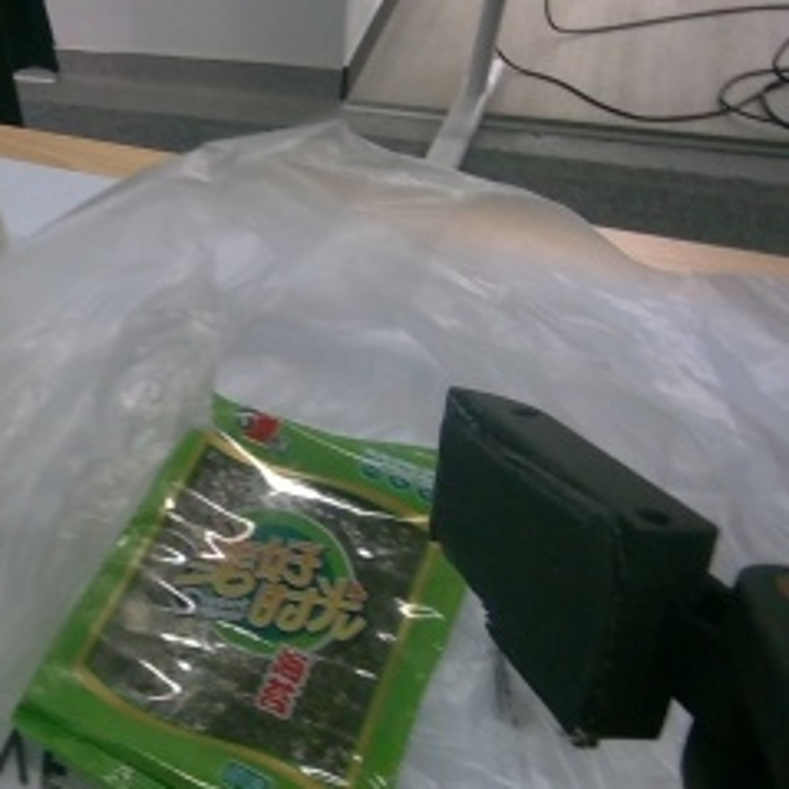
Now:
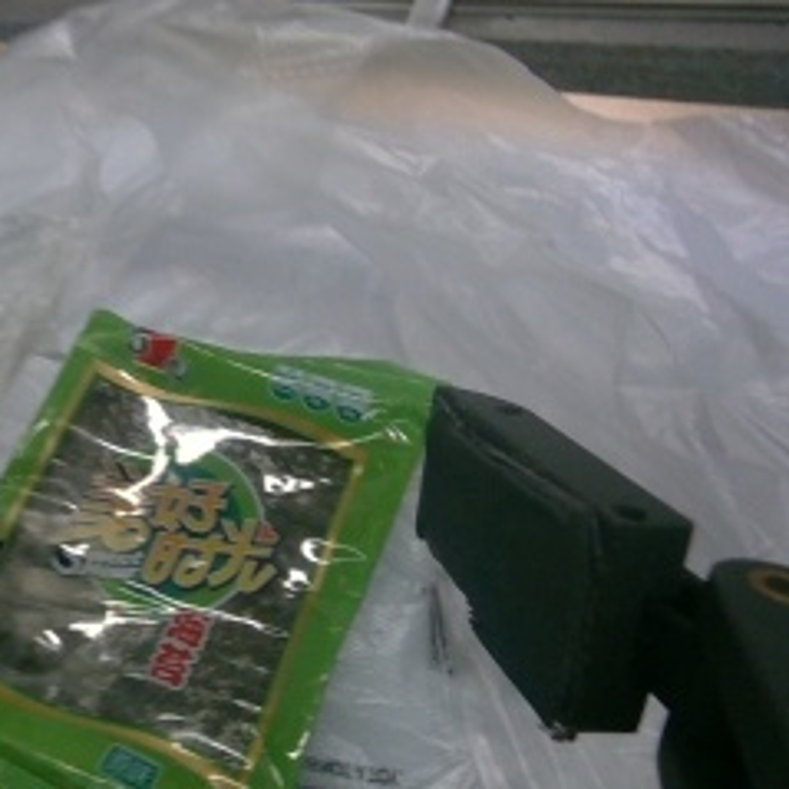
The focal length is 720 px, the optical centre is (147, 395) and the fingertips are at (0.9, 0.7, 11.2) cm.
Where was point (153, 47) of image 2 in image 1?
[272, 177]
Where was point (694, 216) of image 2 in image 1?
[727, 353]
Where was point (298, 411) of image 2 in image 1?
[385, 489]
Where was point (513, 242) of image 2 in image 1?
[574, 362]
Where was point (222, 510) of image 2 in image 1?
[318, 568]
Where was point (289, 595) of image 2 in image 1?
[378, 644]
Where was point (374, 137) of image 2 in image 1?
[457, 266]
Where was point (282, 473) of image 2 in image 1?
[368, 541]
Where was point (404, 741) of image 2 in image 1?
[475, 778]
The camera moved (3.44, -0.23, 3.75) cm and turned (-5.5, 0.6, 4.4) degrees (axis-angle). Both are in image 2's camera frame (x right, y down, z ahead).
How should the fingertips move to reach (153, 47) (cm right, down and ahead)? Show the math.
Match in image 1: (272, 177)
Lens distortion: small
With the camera's turn undone = (272, 177) rotated by (5.5, -0.6, -4.4) degrees = (248, 90)
Disparity in x = 248 - 153 = 95 px
Pixels from centre = 248 - 147 = 101 px
Depth = (focal length × move right - pixels from centre × move ahead) / disparity = (720 × 3.44 - 101 × 3.75) / 95 = (2476.8 - 378.75) / 95 = 2098.05 / 95 = 22.1 cm
Right of the camera = (x - centre x) × depth / focal length = (153 - 147) × 22.1 / 720 = 0.2 cm
Down from the camera = (y - centre y) × depth / focal length = (47 - 395) × 22.1 / 720 = -10.7 cm
From the fingertips = (right, down, depth) - fingertips = (0.2, -10.7, 22.1) - (0.9, 0.7, 11.2) = (-0.7, -11.4, 10.9) cm
Between the fingers? no
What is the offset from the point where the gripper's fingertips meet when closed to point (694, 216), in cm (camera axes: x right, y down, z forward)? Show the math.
Match in image 1: (727, 353)
Lens distortion: small, but the shift is too small to rely on once the turn is undone
Estimated depth ≈ 17.6 cm
Right of the camera = (x - centre x) × depth / focal length = (694 - 147) × 17.6 / 720 = 13.4 cm
Down from the camera = (y - centre y) × depth / focal length = (216 - 395) × 17.6 / 720 = -4.4 cm
From the fingertips = (right, down, depth) - fingertips = (13.4, -4.4, 17.6) - (0.9, 0.7, 11.2) = (12.5, -5.1, 6.4) cm
Between the fingers? no
